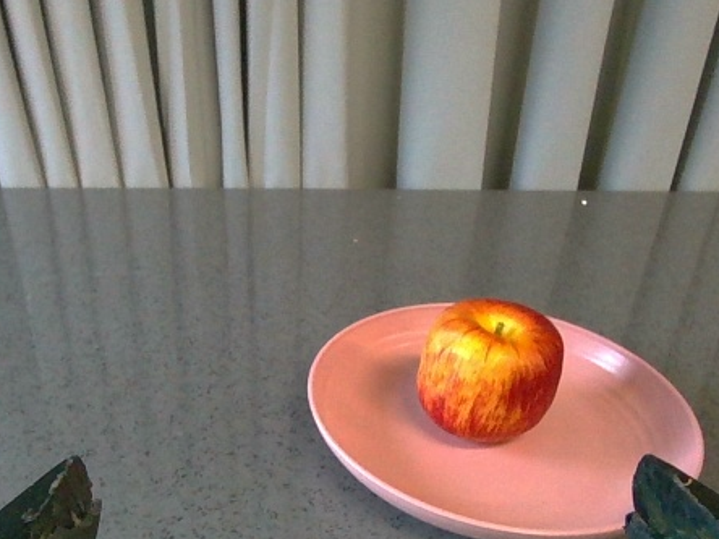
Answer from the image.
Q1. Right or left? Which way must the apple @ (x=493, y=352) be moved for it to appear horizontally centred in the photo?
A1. left

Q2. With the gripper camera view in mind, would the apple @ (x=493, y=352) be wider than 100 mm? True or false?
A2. False

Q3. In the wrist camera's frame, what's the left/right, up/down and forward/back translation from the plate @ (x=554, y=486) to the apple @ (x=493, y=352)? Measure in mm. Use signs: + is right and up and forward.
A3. (-33, 65, -9)

